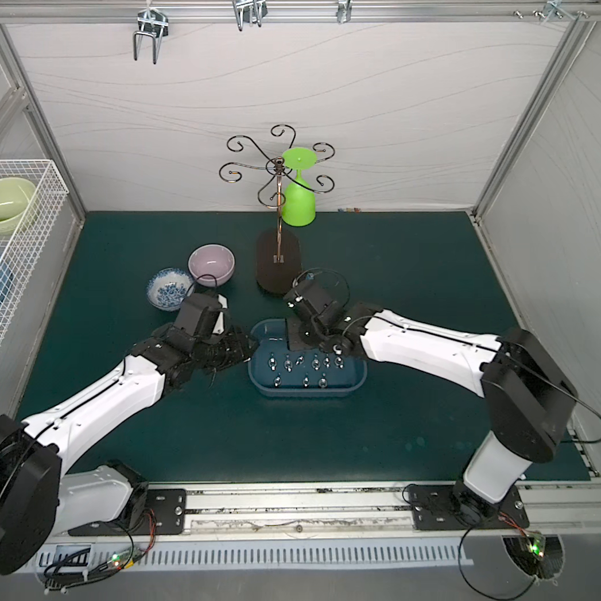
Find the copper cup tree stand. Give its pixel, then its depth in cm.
(279, 255), 109.1 cm
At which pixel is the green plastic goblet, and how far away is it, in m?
(298, 203), 0.949 m
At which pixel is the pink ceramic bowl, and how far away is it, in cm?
(210, 264), 107.0 cm
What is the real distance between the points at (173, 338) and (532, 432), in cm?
48.7
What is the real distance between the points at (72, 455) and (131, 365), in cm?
13.7
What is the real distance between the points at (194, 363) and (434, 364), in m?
0.346
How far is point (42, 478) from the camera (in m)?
0.404
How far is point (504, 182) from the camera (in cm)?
115.2
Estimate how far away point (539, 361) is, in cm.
48.2
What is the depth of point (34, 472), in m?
0.408
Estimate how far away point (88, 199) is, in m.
1.222
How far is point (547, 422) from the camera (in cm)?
46.6
